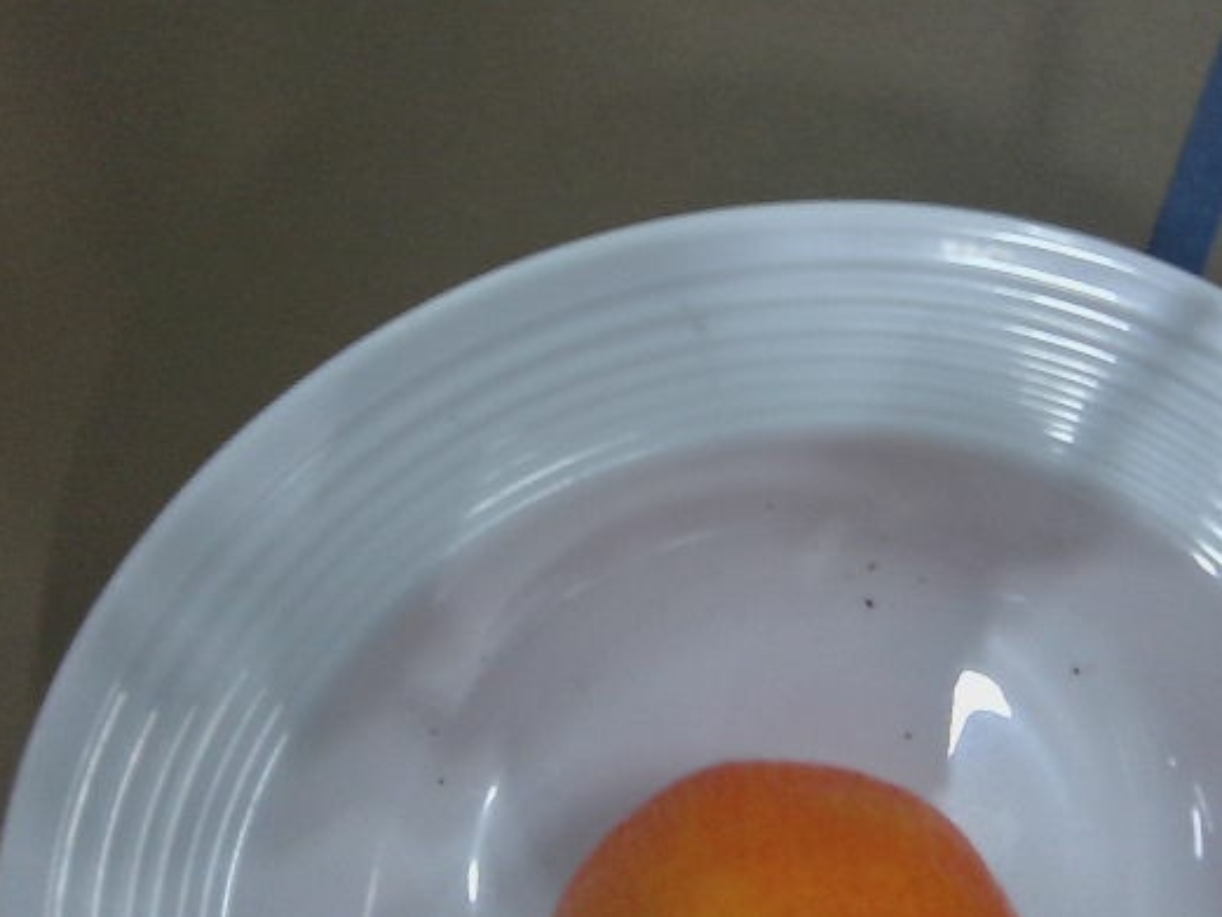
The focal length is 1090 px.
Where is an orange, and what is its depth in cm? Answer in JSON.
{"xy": [756, 854], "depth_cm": 13.8}
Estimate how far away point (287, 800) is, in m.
0.14
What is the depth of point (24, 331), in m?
0.16
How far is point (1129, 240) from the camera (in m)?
0.17
